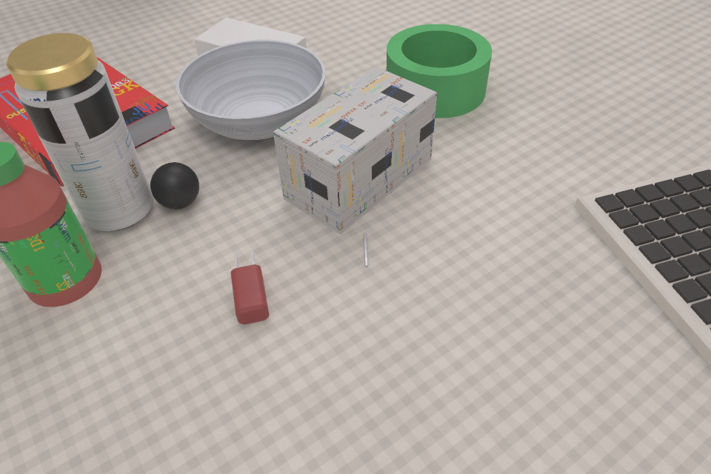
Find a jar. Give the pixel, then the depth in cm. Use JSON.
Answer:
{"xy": [81, 129], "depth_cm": 40.4}

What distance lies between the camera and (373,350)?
39.4 centimetres

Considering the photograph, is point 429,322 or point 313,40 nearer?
point 429,322

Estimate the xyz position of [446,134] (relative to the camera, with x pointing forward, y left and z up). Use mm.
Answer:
(562, -89, 100)

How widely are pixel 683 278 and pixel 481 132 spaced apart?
9.05 inches

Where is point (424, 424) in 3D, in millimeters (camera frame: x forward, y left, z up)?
(356, -43, -116)

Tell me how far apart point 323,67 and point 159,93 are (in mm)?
194

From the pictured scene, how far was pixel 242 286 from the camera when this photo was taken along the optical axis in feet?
1.355

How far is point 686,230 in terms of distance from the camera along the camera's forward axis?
442mm

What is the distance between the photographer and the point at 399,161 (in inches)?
19.24

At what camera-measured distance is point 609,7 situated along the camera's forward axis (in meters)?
0.740

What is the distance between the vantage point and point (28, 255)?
38.8cm

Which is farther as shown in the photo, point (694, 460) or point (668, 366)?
point (668, 366)

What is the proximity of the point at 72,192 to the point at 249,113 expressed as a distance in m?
0.202

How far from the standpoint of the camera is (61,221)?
0.393 metres

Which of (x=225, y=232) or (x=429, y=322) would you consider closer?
(x=429, y=322)

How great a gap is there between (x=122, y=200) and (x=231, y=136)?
0.397 ft

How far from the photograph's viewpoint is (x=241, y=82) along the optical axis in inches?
23.98
